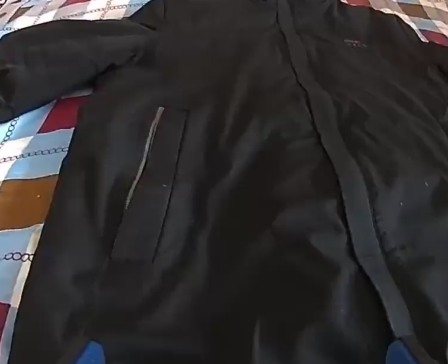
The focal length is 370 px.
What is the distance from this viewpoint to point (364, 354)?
17.5 cm

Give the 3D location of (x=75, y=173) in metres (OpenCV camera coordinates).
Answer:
(-0.128, -0.010, 0.297)

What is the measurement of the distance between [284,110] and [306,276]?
190 millimetres

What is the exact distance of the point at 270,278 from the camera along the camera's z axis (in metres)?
0.221

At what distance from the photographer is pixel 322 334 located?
0.603 ft

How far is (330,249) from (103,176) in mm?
190

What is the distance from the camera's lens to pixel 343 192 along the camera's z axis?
27.1 cm

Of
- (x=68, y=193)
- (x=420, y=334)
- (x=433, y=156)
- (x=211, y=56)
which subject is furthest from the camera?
(x=211, y=56)

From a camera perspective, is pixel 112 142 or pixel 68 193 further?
pixel 112 142

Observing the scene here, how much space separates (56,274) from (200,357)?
0.383 feet

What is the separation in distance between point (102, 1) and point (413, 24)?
65.3cm

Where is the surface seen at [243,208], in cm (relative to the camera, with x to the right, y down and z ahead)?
(1.5, 2.0, 27.2)

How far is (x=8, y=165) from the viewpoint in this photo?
0.347 m

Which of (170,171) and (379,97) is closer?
(170,171)

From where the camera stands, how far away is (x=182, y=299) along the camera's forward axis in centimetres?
21.7

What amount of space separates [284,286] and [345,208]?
84 millimetres

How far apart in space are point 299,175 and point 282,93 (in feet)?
0.412

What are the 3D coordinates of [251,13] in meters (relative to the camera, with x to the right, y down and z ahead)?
(0.040, -0.271, 0.538)

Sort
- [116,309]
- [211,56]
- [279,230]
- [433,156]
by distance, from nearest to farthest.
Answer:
[116,309]
[279,230]
[433,156]
[211,56]

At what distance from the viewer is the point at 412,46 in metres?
0.490

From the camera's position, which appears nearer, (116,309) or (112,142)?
(116,309)

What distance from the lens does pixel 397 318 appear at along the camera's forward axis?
0.187 m

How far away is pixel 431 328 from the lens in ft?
0.594
